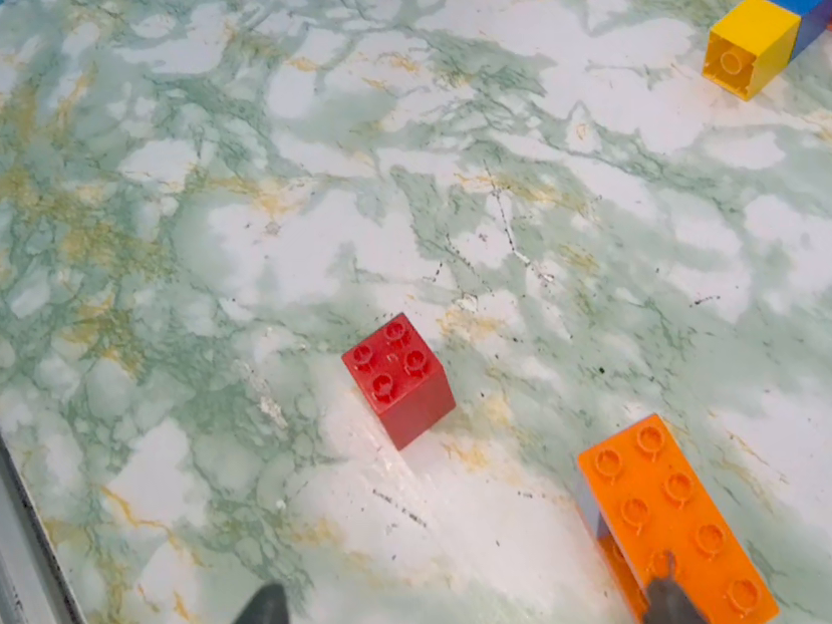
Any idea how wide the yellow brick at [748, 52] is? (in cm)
4.6 centimeters
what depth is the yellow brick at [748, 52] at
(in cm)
37.0 centimeters
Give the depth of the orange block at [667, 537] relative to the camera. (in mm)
209 millimeters
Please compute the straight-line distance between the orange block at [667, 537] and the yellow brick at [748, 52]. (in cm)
26.1 centimeters
